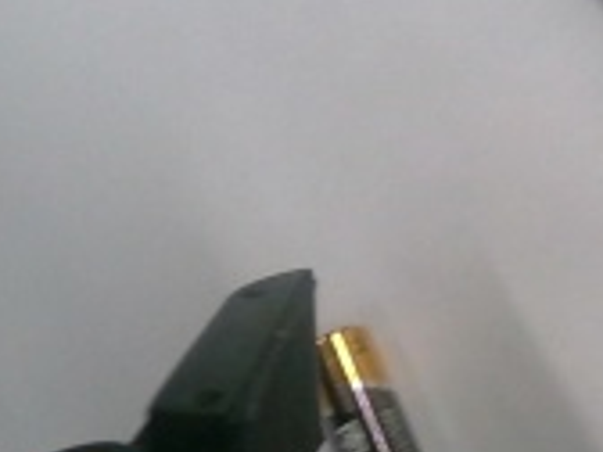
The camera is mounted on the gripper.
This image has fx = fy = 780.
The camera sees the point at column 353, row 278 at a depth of 0.166 metres.
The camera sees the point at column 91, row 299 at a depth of 0.178 metres.
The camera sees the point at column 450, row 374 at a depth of 0.154 metres.
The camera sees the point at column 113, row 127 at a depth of 0.192 metres.
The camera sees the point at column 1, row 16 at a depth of 0.209 metres.
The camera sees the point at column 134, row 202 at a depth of 0.184 metres.
